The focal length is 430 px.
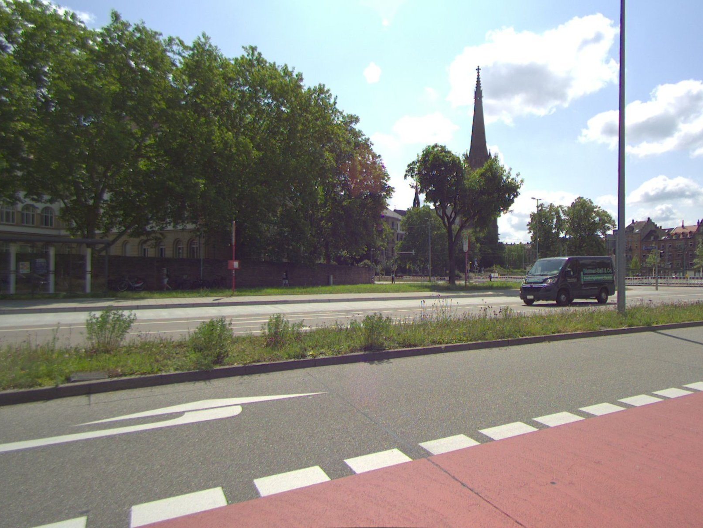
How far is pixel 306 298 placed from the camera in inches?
810

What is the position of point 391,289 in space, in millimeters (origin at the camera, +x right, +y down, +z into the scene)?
(2370, 1434, 25203)

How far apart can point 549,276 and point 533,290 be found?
0.97m

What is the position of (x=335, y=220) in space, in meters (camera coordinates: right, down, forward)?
(-1.57, -4.07, 42.24)

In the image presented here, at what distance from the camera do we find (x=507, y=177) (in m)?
32.7

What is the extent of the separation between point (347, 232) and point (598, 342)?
36.4 m

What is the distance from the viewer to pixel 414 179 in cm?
3595

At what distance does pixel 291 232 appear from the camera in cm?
3871

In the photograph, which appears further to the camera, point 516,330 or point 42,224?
point 42,224

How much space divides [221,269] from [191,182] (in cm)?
1077

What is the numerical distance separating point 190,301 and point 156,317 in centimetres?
418

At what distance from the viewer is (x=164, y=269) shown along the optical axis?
3028 centimetres

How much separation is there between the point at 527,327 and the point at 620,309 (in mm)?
4363

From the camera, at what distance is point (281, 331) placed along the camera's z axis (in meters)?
7.50

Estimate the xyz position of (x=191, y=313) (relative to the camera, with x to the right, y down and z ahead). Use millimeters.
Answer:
(-5507, 1651, 15366)

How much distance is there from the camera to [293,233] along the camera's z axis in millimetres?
38485

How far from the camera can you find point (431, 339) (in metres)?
7.65

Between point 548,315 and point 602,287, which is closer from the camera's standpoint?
point 548,315

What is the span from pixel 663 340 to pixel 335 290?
17267 mm

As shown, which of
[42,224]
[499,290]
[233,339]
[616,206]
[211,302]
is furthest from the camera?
[42,224]

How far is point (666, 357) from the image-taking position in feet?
22.7

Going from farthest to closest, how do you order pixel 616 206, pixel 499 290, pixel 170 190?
pixel 170 190
pixel 499 290
pixel 616 206

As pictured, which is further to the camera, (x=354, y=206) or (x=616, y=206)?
(x=354, y=206)
